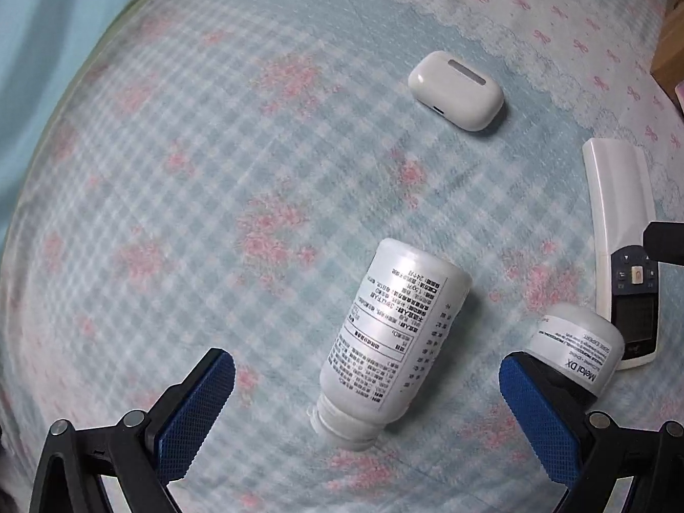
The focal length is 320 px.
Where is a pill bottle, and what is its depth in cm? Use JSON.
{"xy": [394, 344], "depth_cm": 13.2}
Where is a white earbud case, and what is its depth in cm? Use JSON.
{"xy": [455, 89], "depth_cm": 16.4}
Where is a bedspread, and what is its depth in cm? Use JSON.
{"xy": [225, 165], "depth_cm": 18.7}
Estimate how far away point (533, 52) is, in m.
0.177
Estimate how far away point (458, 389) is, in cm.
17.2
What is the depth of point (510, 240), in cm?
17.5
